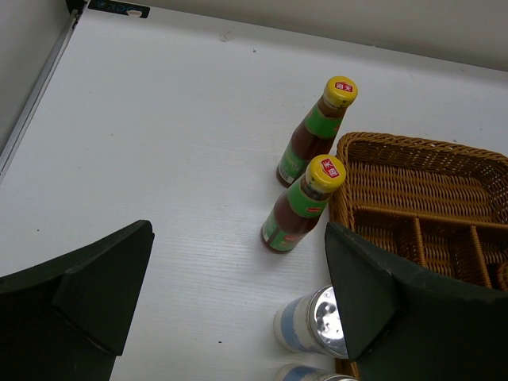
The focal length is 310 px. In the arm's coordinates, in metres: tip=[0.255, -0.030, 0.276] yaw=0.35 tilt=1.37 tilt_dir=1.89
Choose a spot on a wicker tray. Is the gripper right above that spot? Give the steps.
Wicker tray: at (427, 200)
Going straight down, the gripper lands at: (207, 306)
Gap right in the picture: about 0.333 m
Gap up in the picture: about 0.166 m
Picture right, in the arm's axes = (cos(yaw), sin(yaw)) = (cos(0.35), sin(0.35)) = (0.939, 0.343)
Picture up, in the arm's axes = (-sin(yaw), cos(yaw)) = (-0.343, 0.939)
Move = gap right * picture right + gap up * picture up = 0.333 * (0.939, 0.343) + 0.166 * (-0.343, 0.939) = (0.256, 0.270) m
New position = tip + move = (0.255, -0.030) + (0.256, 0.270) = (0.511, 0.240) m
Distance to move = sqrt(0.256^2 + 0.270^2) = 0.372 m
Lined up (within 0.02 m)? 0.372 >= 0.02, so no
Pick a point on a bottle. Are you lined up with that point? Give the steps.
Bottle: at (313, 138)
Going straight down, the gripper lands at: (207, 306)
Gap right in the picture: about 0.106 m
Gap up in the picture: about 0.175 m
Picture right, in the arm's axes = (cos(yaw), sin(yaw)) = (cos(0.35), sin(0.35)) = (0.939, 0.343)
Picture up, in the arm's axes = (-sin(yaw), cos(yaw)) = (-0.343, 0.939)
Move = gap right * picture right + gap up * picture up = 0.106 * (0.939, 0.343) + 0.175 * (-0.343, 0.939) = (0.040, 0.201) m
New position = tip + move = (0.255, -0.030) + (0.040, 0.201) = (0.295, 0.171) m
Distance to move = sqrt(0.040^2 + 0.201^2) = 0.205 m
Lined up (within 0.02 m)? 0.205 >= 0.02, so no
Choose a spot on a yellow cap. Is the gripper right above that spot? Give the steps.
Yellow cap: at (341, 90)
Going straight down, the gripper lands at: (207, 306)
Gap right in the picture: about 0.111 m
Gap up in the picture: about 0.183 m
Picture right, in the arm's axes = (cos(yaw), sin(yaw)) = (cos(0.35), sin(0.35)) = (0.939, 0.343)
Picture up, in the arm's axes = (-sin(yaw), cos(yaw)) = (-0.343, 0.939)
Move = gap right * picture right + gap up * picture up = 0.111 * (0.939, 0.343) + 0.183 * (-0.343, 0.939) = (0.041, 0.210) m
New position = tip + move = (0.255, -0.030) + (0.041, 0.210) = (0.296, 0.180) m
Distance to move = sqrt(0.041^2 + 0.210^2) = 0.214 m
Lined up (within 0.02 m)? 0.214 >= 0.02, so no
